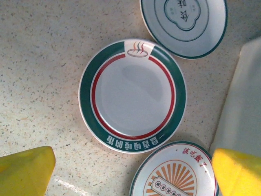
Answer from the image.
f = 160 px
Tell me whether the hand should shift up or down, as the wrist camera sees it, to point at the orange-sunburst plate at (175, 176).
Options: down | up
down
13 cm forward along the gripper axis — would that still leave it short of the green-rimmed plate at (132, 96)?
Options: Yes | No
Yes
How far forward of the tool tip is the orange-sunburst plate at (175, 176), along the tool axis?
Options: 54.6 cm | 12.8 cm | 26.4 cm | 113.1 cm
12.8 cm
